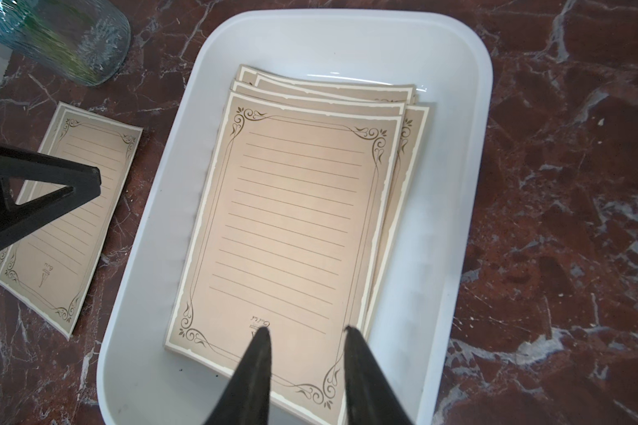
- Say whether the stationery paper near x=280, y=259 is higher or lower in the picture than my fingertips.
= Higher.
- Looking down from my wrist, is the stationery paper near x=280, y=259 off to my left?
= Yes.
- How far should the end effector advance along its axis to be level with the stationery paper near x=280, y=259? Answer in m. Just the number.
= 0.148
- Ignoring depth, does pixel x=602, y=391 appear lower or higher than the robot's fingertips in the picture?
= Lower.
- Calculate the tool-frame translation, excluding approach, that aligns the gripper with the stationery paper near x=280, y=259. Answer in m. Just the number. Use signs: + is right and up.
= (-0.027, -0.098)
